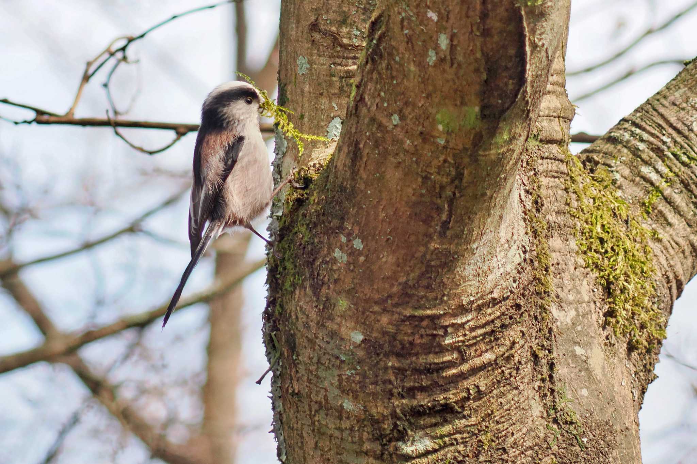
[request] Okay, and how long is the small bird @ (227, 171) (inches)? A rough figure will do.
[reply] 6
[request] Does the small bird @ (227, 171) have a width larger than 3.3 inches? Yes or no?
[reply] No.
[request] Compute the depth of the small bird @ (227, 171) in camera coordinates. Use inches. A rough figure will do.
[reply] 17
